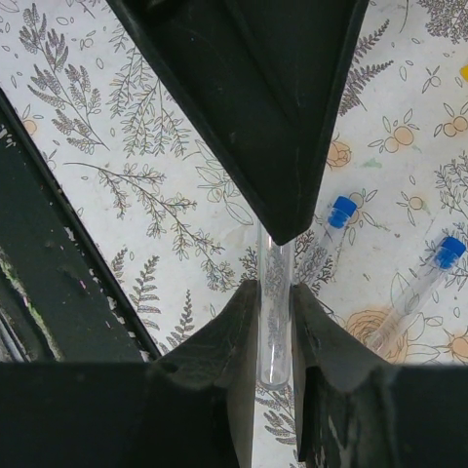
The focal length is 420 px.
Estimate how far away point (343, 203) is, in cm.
25.1
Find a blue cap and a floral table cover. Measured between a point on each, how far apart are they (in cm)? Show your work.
Blue cap: pixel (344, 209), depth ≈ 25.0 cm
Floral table cover: pixel (433, 171), depth ≈ 26.0 cm
Offset across the image ≈ 6.2 cm
Depth offset = 26.0 − 25.0 = 1.0 cm
Total distance = √(offset across the image² + depth offset²) = √(6.2² + 1.0²) = 6.3 cm
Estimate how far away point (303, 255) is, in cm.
25.5
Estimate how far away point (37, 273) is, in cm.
25.5
